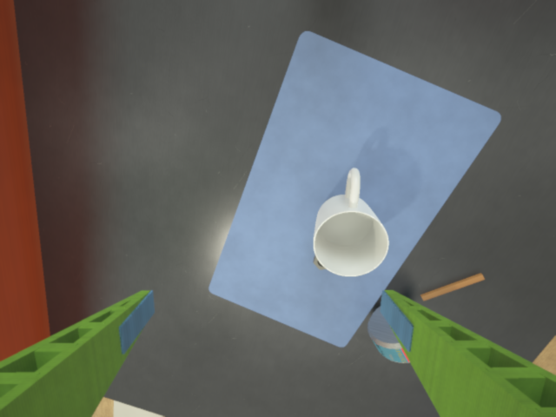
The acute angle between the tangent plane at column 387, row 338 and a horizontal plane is 89°.
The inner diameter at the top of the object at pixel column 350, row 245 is 3.3 inches.
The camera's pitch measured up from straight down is 21°.
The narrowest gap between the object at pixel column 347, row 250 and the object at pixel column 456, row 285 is 5.2 inches.
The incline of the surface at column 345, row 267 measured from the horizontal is 88°.
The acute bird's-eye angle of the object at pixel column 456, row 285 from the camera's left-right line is 32°.
